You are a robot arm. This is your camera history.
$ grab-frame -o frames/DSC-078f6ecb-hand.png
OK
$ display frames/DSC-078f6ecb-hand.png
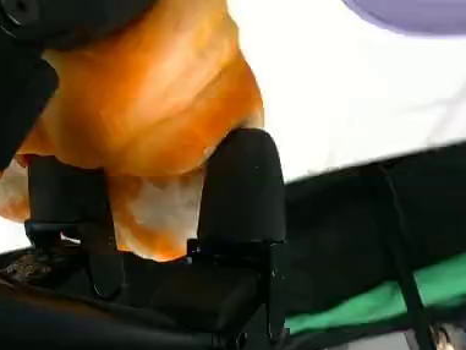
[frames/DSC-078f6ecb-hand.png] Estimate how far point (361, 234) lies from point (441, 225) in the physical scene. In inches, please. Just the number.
4.8
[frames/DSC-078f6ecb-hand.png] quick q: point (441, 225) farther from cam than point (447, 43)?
yes
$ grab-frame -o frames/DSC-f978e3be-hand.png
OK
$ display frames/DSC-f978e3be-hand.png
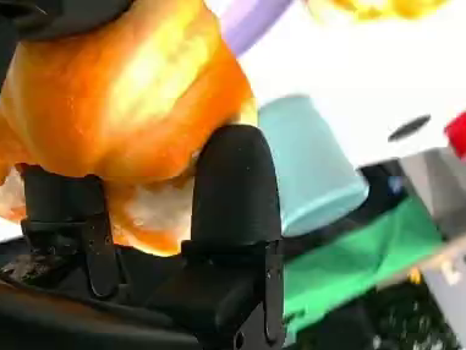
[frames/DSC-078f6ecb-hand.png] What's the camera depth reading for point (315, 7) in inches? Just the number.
9.3
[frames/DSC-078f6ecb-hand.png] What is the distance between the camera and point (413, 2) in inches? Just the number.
8.6
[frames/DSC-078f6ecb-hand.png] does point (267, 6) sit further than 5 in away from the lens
yes
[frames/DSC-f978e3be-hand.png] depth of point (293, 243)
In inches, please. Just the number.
36.8
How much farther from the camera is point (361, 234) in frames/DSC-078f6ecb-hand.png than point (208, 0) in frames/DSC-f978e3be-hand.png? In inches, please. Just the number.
18.2
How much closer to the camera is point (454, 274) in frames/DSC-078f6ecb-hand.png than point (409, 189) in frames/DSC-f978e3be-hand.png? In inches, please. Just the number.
13.1
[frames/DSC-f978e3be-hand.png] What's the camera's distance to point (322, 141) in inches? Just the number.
14.7
